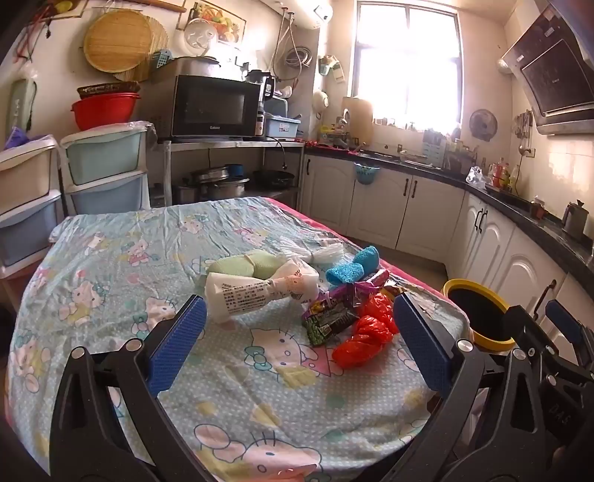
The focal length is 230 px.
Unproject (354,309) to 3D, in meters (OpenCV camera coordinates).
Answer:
(0.082, 0.105, 0.306)

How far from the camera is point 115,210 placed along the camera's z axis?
2.060ft

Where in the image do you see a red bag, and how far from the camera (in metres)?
(366, 330), 0.249 metres

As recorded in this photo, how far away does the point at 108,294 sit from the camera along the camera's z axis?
0.286 metres

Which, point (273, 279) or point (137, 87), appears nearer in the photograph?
point (273, 279)

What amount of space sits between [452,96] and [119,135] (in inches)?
98.92

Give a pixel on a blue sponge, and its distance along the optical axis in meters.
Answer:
(351, 267), 0.382 meters

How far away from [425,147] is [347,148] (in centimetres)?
73.6

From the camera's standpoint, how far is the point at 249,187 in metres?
1.585

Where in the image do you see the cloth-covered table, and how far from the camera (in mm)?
(130, 259), 388 mm

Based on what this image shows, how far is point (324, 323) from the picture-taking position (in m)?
0.293

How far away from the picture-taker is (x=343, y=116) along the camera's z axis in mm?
1681

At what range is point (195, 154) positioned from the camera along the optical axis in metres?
1.262

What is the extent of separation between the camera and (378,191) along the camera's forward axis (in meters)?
1.571

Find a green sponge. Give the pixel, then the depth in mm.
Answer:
(241, 265), 378 mm

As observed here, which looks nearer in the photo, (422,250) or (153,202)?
(153,202)

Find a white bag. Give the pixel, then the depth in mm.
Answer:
(252, 292), 287 mm

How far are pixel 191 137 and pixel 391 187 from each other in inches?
52.05

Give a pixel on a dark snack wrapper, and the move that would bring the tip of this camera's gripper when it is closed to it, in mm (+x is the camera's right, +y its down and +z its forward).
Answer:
(329, 322), offset (44, 82, 161)

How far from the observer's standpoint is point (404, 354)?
267 millimetres

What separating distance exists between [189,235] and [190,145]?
0.472 m

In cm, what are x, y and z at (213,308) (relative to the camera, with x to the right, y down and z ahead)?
(-11.0, 9.6, 27.8)

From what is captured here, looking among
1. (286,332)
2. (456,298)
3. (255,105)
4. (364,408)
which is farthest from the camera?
(255,105)
